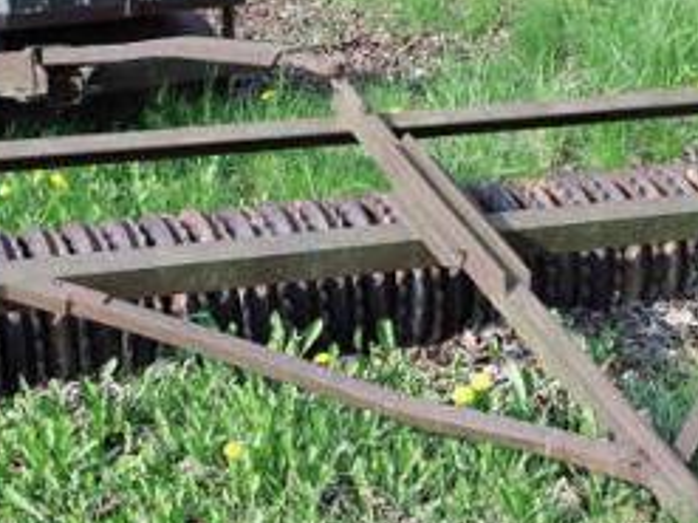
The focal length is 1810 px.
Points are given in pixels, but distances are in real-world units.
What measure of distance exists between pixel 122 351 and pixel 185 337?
1.80 ft

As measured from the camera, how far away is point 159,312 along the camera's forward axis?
3758 millimetres

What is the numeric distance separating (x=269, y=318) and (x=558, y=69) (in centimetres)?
251

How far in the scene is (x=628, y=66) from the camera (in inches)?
235

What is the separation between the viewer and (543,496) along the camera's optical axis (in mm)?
3604

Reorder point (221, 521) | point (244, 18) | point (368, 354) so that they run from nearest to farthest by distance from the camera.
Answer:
1. point (221, 521)
2. point (368, 354)
3. point (244, 18)

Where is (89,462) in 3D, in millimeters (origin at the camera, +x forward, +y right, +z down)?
(3757, -544, 420)

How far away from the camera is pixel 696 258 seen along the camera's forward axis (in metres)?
4.48

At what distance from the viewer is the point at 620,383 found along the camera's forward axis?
408 centimetres

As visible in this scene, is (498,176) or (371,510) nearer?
(371,510)

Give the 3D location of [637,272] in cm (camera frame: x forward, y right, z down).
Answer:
(444, 70, 3)

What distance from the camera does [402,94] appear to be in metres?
6.24

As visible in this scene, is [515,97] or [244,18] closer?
[515,97]

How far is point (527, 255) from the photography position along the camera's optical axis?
4.20 m

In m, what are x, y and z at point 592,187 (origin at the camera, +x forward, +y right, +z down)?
(4.48, 0.59, -0.18)

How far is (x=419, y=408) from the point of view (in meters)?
3.37

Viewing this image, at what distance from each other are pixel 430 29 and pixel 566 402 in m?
3.40

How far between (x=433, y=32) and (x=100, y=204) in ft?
8.07

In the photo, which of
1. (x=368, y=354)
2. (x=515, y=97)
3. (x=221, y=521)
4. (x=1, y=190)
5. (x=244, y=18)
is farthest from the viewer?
(x=244, y=18)

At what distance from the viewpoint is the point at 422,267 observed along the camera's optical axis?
4117 mm

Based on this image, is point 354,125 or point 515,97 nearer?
point 354,125

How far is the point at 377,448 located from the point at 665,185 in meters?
1.18

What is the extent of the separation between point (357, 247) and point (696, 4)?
8.51 ft
